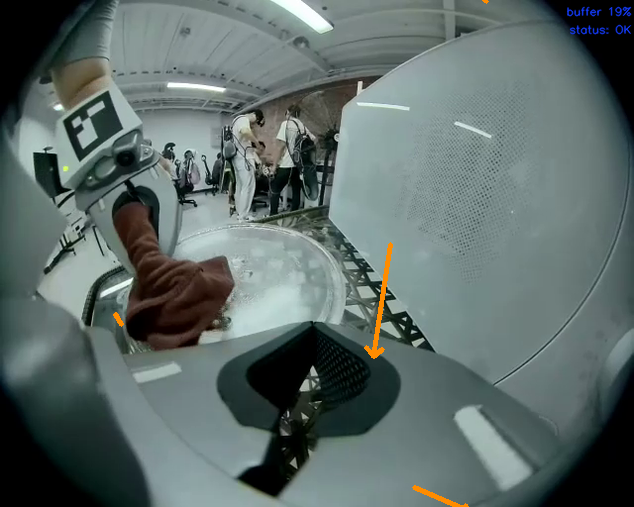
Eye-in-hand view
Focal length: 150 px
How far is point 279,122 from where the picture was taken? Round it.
2.9 m

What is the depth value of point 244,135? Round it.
1.5 m

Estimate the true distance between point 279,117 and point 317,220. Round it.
4.0 m

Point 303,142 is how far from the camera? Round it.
1.6 m

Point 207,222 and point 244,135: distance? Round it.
1.4 m

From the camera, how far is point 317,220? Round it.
0.4 m

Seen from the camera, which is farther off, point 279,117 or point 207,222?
Point 279,117

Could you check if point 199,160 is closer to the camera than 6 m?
Yes

